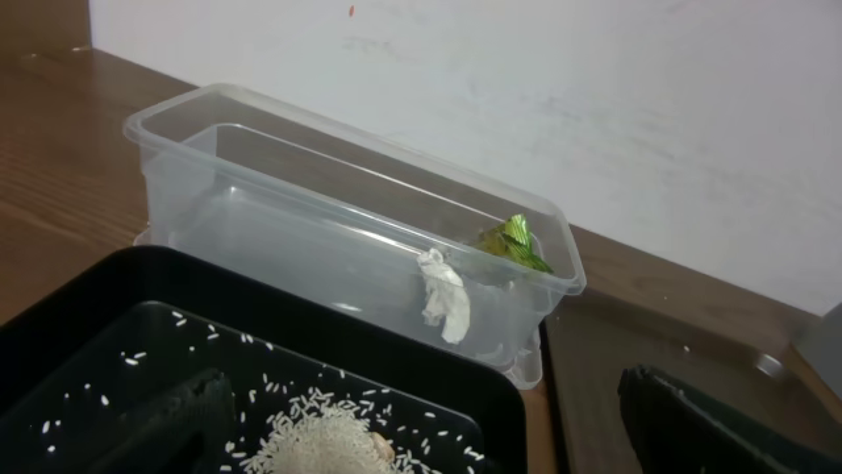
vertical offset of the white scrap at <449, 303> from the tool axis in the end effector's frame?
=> Down: 10.0cm.
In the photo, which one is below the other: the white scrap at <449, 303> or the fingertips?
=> The fingertips.
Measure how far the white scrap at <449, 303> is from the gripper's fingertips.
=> 20.4cm.
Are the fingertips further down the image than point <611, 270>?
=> Yes.
